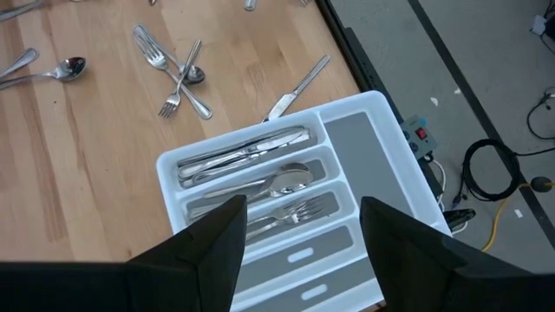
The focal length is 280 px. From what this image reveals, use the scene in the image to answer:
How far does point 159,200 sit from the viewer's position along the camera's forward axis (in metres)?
0.439

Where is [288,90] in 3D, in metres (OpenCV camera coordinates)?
(0.017, -0.124, 0.519)

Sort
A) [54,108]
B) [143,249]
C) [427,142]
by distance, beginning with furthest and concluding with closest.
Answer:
[427,142], [54,108], [143,249]

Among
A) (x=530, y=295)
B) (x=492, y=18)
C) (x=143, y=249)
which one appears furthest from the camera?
(x=492, y=18)

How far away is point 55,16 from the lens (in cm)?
49.7

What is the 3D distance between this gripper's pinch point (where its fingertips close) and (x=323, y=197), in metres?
0.346

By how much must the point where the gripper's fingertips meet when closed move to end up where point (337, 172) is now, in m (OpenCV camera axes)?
(0.082, 0.004, 0.334)

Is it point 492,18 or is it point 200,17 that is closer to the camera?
point 200,17

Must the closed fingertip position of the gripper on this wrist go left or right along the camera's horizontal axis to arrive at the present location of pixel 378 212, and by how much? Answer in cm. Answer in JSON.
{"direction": "right", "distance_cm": 2.2}

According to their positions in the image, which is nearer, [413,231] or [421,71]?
[413,231]

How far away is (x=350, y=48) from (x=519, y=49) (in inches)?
77.56

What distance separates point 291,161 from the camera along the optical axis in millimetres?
449

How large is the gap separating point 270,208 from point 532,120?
200.2 cm

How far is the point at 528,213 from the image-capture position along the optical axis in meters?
1.502

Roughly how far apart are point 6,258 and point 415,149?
2.897 ft

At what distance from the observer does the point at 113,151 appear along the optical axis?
0.449 m

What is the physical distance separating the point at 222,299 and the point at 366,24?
75.38 inches

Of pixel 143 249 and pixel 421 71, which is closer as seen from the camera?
pixel 143 249

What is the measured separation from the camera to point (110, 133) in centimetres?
45.6

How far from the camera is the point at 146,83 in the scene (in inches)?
19.16

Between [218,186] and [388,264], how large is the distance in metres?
0.367

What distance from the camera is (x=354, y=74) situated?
1.786 ft

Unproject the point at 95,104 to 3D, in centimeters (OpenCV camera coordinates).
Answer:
(-30.6, -8.9, 46.5)

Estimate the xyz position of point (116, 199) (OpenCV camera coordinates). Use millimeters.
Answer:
(-251, 65, 431)

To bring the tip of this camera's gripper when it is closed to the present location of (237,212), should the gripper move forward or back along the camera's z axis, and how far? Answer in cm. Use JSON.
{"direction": "back", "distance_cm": 2.3}

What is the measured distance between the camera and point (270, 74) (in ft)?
1.714

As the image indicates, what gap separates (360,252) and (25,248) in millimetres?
490
